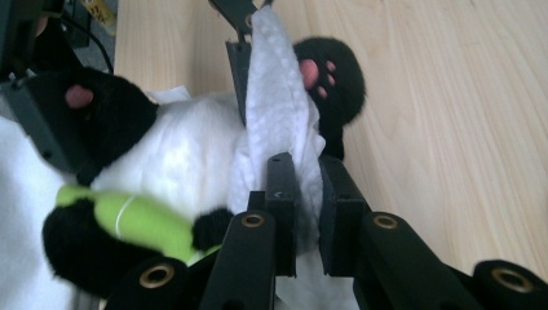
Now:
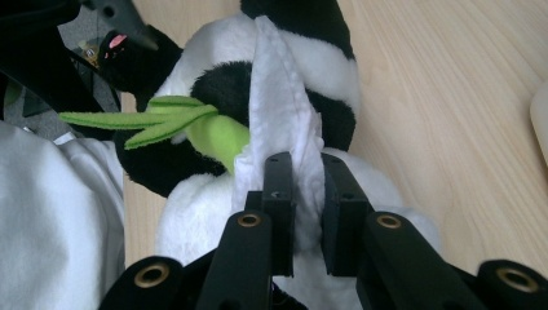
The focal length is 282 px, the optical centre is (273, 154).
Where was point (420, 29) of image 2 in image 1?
[461, 79]
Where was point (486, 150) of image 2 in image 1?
[504, 242]
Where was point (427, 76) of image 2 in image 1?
[457, 141]
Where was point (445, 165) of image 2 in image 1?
[456, 252]
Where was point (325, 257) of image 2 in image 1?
on the gripper
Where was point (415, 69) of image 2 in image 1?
[446, 129]
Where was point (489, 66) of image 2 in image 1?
[527, 142]
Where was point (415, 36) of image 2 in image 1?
[453, 88]
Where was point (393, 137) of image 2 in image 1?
[407, 208]
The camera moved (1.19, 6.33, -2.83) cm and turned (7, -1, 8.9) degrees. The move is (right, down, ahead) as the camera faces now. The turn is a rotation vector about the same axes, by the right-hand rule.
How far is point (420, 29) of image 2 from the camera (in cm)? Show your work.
In image 1: (461, 79)
Lens distortion: small
Corrected for the turn = (461, 79) rotated by (-7, 1, -8.9) degrees = (451, 86)
Shift in y = 86 - 29 = 57 px
Pixels from centre = 86 - 154 = -68 px
Depth = (focal length * move down - pixels from centre * move ahead) / shift = (282 * 6.33 - (-68) * (-2.83)) / 57 = (1785.06 - 192.44) / 57 = 1592.62 / 57 = 27.9 cm
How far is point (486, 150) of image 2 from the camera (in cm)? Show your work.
In image 1: (504, 242)
Lens distortion: small
Corrected for the turn = (504, 242) rotated by (-7, 1, -8.9) degrees = (536, 243)
Shift in y = 243 - 150 = 93 px
Pixels from centre = 243 - 154 = 89 px
Depth = (focal length * move down - pixels from centre * move ahead) / shift = (282 * 6.33 - 89 * (-2.83)) / 93 = (1785.06 - (-251.87)) / 93 = 2036.93 / 93 = 21.9 cm
